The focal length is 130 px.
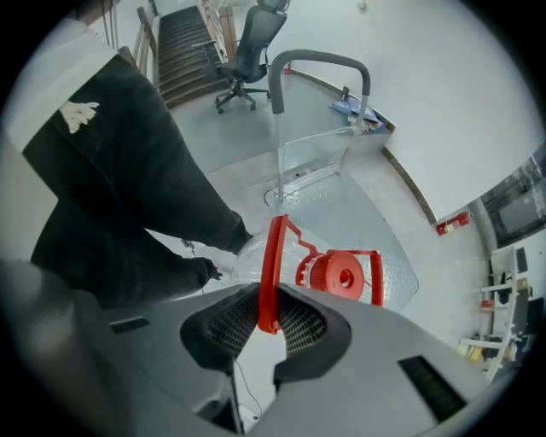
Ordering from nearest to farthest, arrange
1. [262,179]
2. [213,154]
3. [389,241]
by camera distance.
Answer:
[389,241] < [213,154] < [262,179]

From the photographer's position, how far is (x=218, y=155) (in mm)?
788

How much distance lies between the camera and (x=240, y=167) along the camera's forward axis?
817 mm

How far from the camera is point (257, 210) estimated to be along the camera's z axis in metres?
0.97

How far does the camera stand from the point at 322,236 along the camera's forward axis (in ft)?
2.20

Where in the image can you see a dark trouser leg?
[129,171]

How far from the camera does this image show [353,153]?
1079 mm

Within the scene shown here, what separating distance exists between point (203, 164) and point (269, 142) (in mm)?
466

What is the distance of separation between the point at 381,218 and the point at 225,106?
68.16 inches

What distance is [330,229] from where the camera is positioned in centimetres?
68.3

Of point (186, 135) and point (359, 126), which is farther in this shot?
point (186, 135)

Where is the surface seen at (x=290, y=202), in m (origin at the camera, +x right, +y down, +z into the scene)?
(0.120, -0.109, 0.758)

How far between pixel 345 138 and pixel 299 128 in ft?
1.61

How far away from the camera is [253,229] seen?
920mm

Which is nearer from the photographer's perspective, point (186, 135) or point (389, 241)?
point (389, 241)

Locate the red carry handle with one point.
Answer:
(271, 247)

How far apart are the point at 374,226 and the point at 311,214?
1.352ft

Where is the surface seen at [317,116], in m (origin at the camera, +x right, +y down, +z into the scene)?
(0.446, -0.984, 0.978)

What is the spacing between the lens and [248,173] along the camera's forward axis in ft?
2.94
